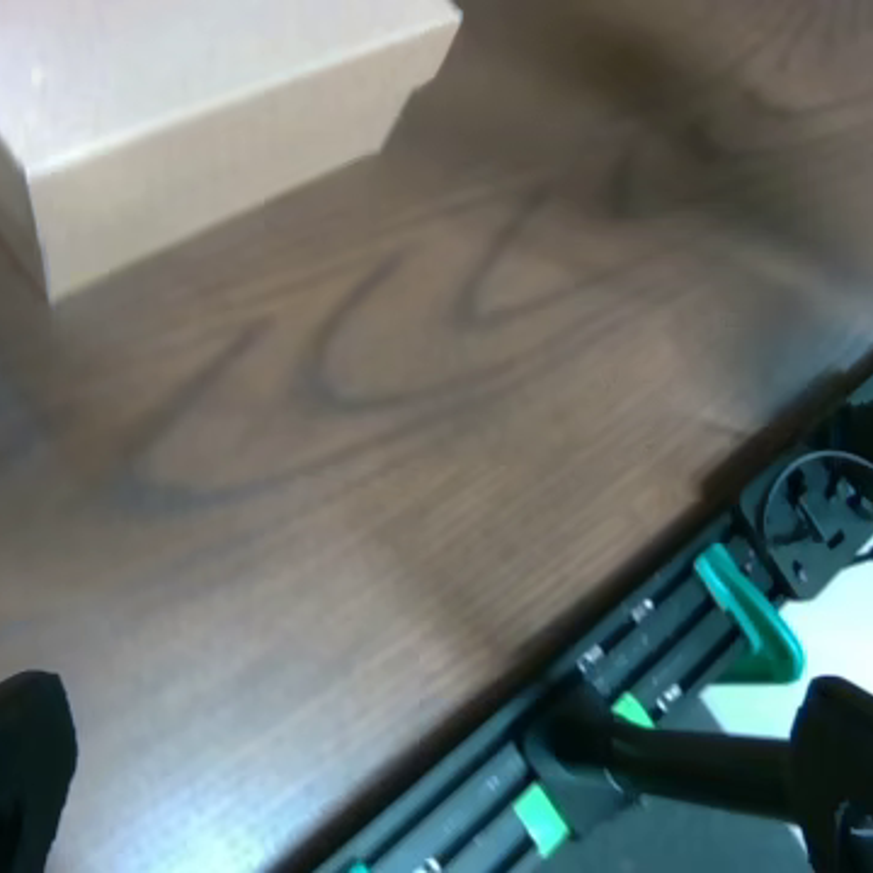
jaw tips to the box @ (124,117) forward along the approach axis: 8.3 in
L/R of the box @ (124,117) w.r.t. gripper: left
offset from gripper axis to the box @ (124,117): 4.0 in left, 2.1 in up
